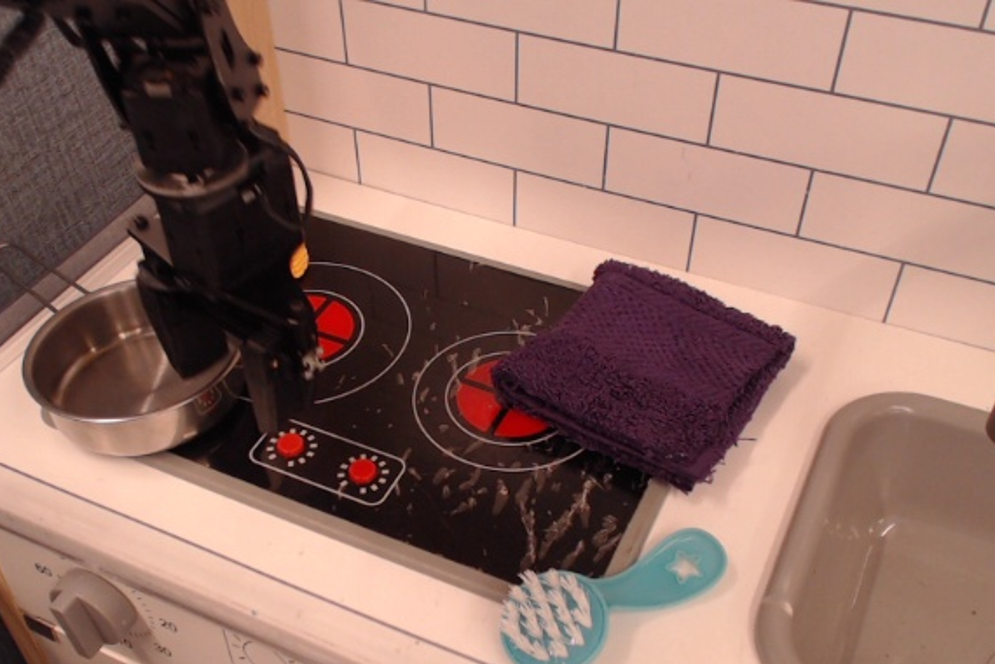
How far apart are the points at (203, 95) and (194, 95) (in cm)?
0.3
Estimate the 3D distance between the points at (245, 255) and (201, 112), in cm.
6.3
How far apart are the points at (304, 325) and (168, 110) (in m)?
0.088
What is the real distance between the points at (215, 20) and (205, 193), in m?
0.059
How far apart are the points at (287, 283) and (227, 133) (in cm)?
5.9
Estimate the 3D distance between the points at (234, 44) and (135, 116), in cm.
4.1
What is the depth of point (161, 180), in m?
0.371
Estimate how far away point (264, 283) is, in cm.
40.2
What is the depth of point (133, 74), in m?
0.357
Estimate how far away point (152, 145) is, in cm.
36.6
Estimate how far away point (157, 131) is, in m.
0.362
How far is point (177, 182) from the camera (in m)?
0.370
